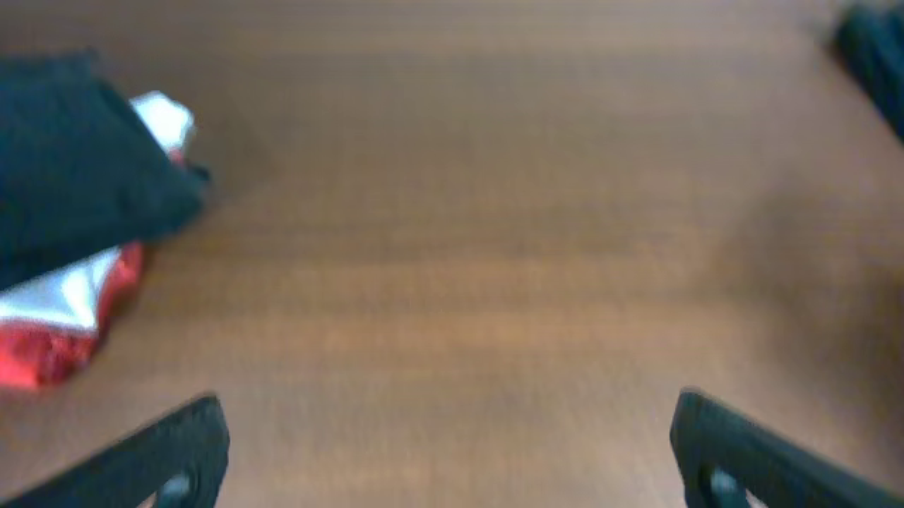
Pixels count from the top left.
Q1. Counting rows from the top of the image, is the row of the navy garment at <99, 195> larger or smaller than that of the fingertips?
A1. smaller

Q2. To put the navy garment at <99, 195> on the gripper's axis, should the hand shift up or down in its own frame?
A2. down

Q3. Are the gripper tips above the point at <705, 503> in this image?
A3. yes

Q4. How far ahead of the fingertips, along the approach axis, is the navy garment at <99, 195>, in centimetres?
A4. 23.7

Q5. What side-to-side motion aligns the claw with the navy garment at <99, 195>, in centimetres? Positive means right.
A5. -25.1

